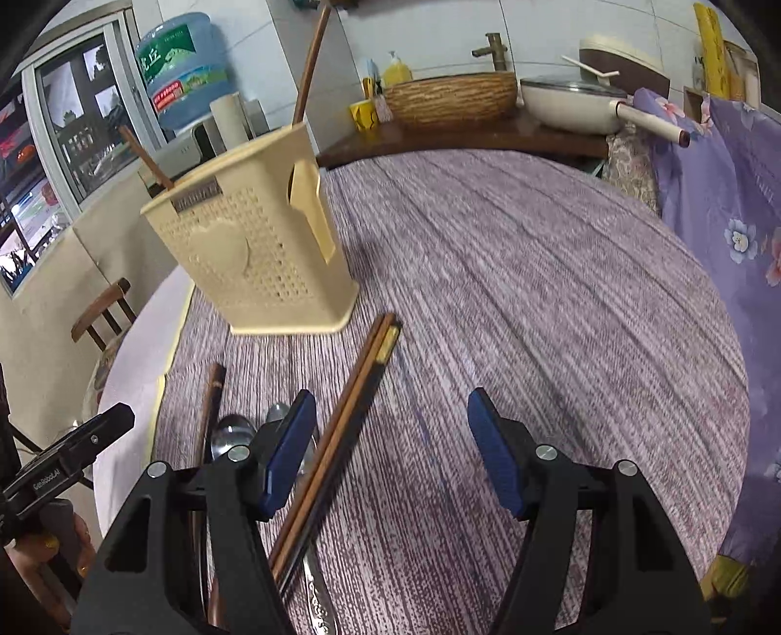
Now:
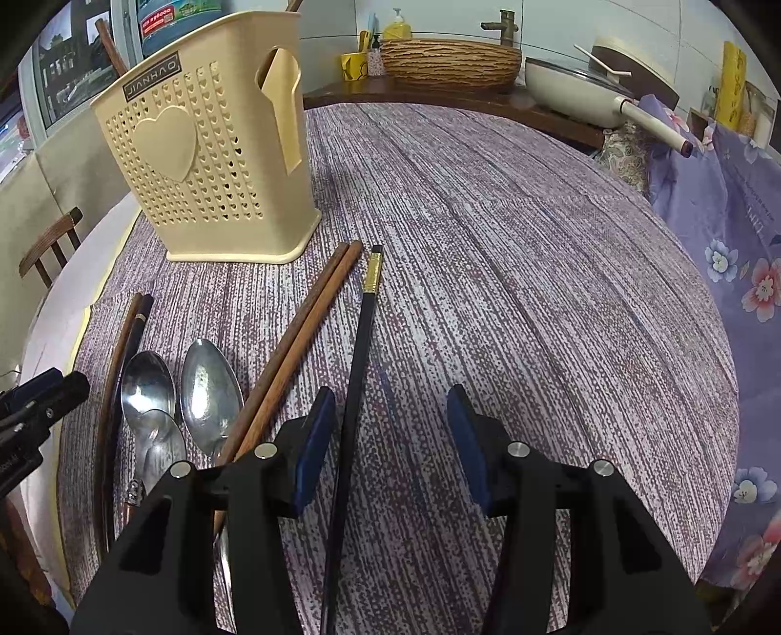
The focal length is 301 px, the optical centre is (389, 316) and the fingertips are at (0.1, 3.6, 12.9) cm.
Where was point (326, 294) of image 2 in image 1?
[371, 357]
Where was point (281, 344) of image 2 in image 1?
[340, 399]
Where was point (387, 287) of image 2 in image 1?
[418, 346]
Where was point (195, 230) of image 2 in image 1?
[255, 311]
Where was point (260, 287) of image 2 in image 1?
[318, 355]
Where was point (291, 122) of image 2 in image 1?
[320, 221]
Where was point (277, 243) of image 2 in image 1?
[326, 317]
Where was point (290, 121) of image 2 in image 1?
[319, 221]
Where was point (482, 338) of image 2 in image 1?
[494, 379]
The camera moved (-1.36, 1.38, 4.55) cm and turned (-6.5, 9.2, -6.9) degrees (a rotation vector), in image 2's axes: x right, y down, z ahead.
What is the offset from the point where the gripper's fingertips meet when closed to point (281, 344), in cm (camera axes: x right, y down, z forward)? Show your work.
Same point in image 1: (340, 399)
Lens distortion: too large to triangulate
Depth by eye ≈ 13.9 cm
Right of the camera ≈ -5.3 cm
Down from the camera ≈ 1.3 cm
Offset = (right, down, depth) − fingertips = (-5.3, 1.3, 13.9) − (0.1, 3.6, 12.9) = (-5.4, -2.3, 1.0) cm
If I closed now, would that point be between the fingertips? no
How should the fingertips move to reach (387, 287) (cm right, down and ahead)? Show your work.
Same point in image 1: (418, 346)
Lens distortion: small
Without the rotation = (418, 346) rotated by (6.5, -9.2, 6.9) degrees = (368, 312)
Shift in y = 312 − 287 = 25 px
Pixels from centre = 312 − 316 = -4 px
Depth = (focal length × move down − pixels from centre × move ahead) ÷ shift = (301 × 1.38 − (-4) × 4.55) ÷ 25 = (415.38 − (-18.2)) ÷ 25 = 433.58 ÷ 25 = 17.3 cm
Right of the camera = (x − centre x) × depth ÷ focal length = (387 − 389) × 17.3 ÷ 301 = -0.1 cm
Down from the camera = (y − centre y) × depth ÷ focal length = (287 − 316) × 17.3 ÷ 301 = -1.7 cm
Offset = (right, down, depth) − fingertips = (-0.1, -1.7, 17.3) − (0.1, 3.6, 12.9) = (-0.2, -5.3, 4.4) cm
If I closed now, would that point be between the fingertips? no
